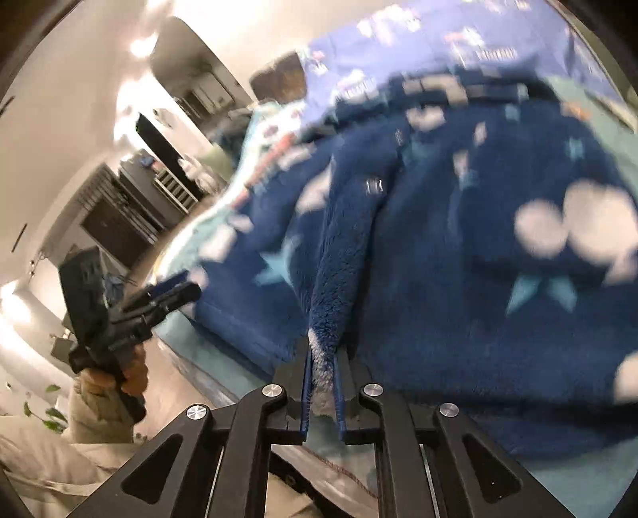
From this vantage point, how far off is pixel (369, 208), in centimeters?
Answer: 15.5
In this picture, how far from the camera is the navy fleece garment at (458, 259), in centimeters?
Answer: 11.8
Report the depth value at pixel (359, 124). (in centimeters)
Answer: 30.6
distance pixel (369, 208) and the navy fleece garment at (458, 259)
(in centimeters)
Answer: 6.6
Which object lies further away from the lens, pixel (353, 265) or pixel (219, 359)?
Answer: pixel (219, 359)
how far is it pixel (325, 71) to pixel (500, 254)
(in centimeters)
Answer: 137.2
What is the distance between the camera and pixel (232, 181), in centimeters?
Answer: 118.7
